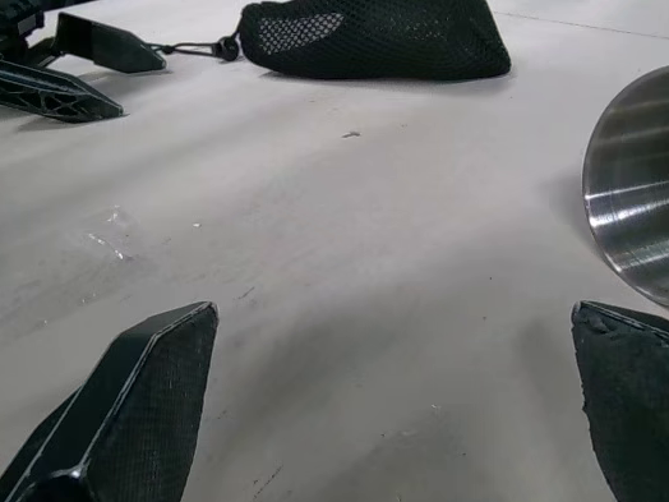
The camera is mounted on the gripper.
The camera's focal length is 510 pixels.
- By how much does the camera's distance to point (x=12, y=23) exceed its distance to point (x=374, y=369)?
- 7 inches
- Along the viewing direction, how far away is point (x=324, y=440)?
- 4 inches
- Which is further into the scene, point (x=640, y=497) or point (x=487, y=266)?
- Point (x=487, y=266)
